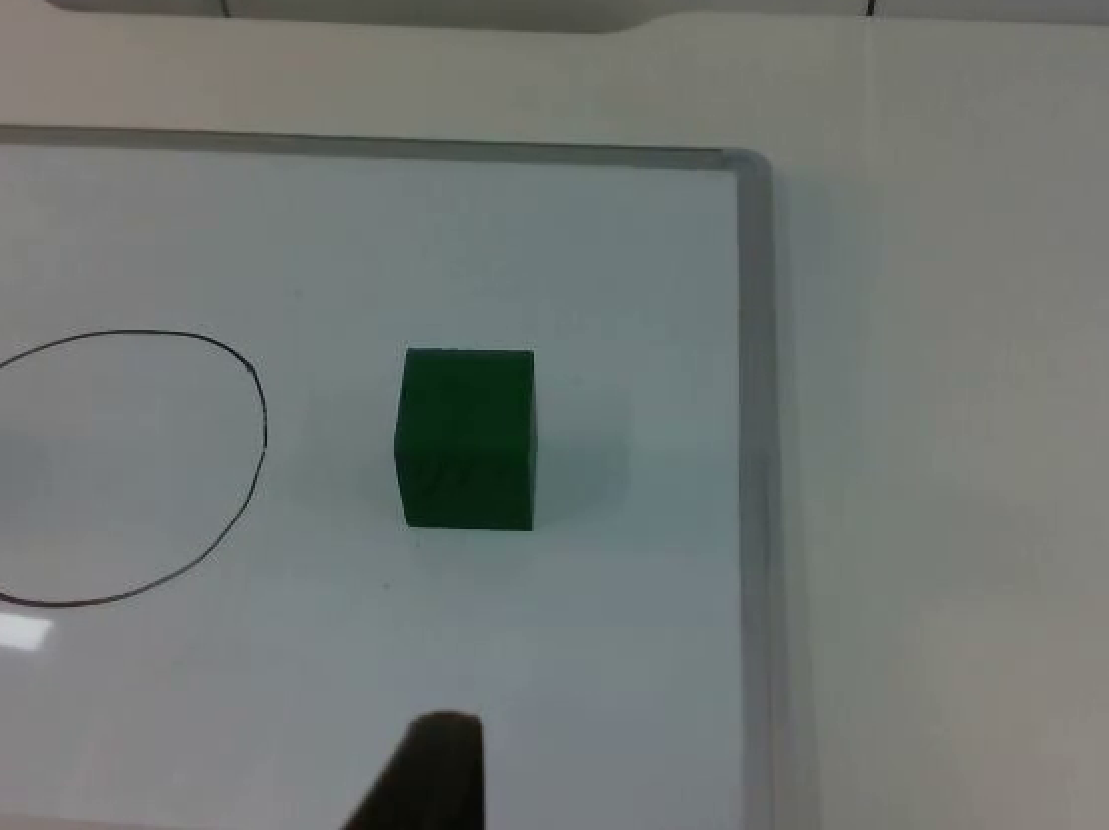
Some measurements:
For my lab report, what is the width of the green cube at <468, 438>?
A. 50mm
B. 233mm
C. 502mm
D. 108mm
A

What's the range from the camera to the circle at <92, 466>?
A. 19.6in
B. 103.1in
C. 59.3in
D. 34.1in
A

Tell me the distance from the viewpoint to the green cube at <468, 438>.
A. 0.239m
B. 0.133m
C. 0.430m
C

